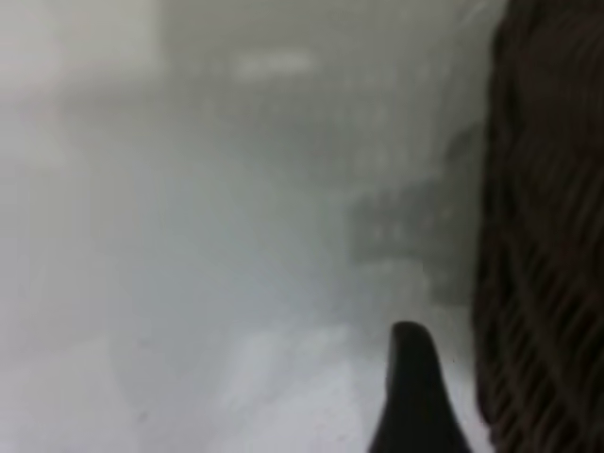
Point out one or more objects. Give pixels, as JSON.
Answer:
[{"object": "woven wall", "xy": [547, 236]}]

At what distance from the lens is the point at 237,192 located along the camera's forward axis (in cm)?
16.3

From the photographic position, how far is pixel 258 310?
18.0 cm

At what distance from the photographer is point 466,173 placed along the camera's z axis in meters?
0.176

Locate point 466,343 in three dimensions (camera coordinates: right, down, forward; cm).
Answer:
(5.5, 3.8, 20.1)

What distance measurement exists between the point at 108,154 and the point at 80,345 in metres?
0.060

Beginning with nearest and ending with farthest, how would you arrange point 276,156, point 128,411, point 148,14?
point 148,14 < point 276,156 < point 128,411

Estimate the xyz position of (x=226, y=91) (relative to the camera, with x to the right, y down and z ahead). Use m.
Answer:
(-0.022, -0.037, 0.152)

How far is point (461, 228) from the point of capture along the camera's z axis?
18.3 centimetres

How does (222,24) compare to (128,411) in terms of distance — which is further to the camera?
(128,411)

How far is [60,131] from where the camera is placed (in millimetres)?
148

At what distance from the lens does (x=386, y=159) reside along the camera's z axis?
0.169 metres

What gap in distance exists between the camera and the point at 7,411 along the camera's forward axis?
6.92 inches

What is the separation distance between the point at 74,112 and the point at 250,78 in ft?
0.148

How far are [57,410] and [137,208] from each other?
7.1 centimetres

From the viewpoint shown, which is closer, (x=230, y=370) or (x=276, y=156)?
(x=276, y=156)

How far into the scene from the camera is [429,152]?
171mm

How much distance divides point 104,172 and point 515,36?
0.110 metres
